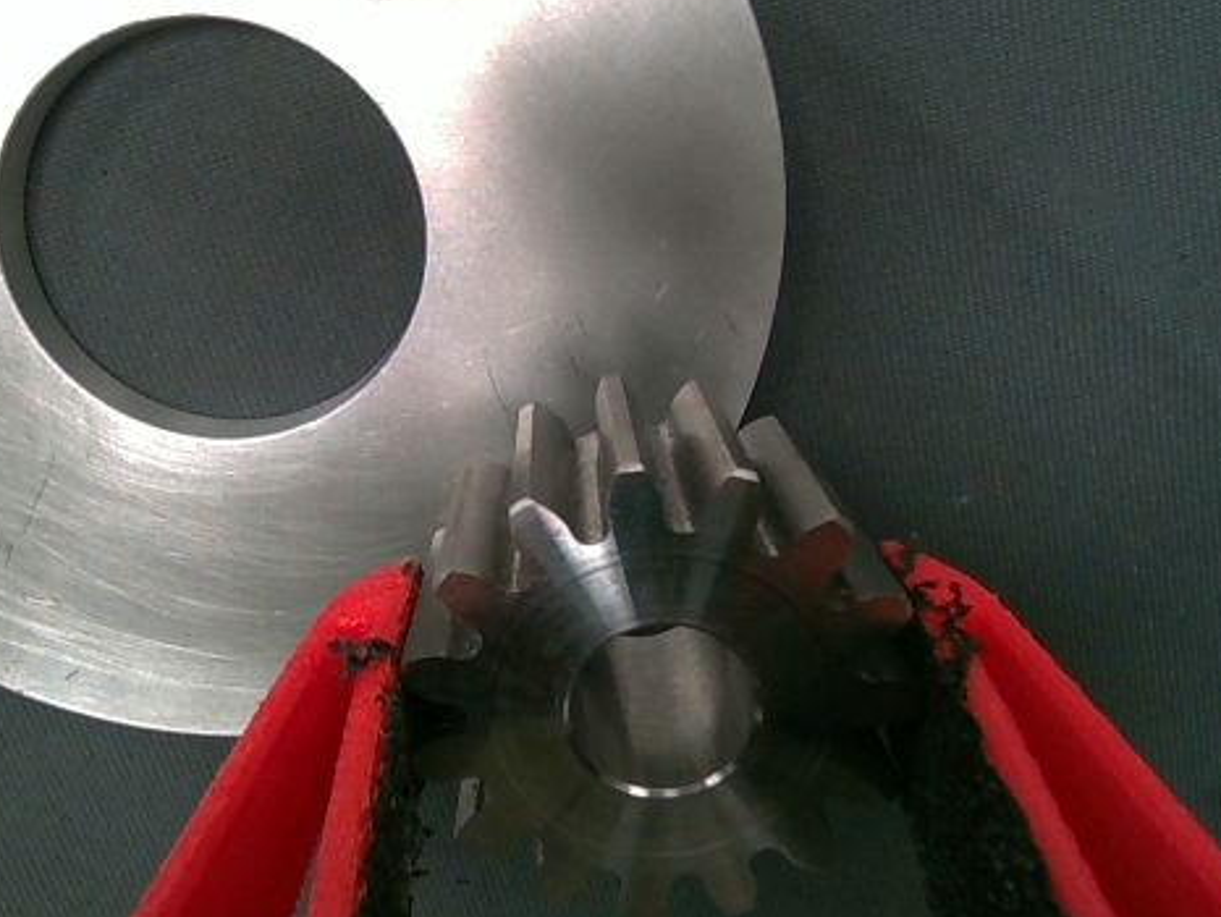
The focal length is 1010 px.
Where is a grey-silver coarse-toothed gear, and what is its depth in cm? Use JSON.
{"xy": [656, 624], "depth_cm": 7.8}
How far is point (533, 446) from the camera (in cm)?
9.0
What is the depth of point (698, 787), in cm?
8.2
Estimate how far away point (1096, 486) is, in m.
0.147
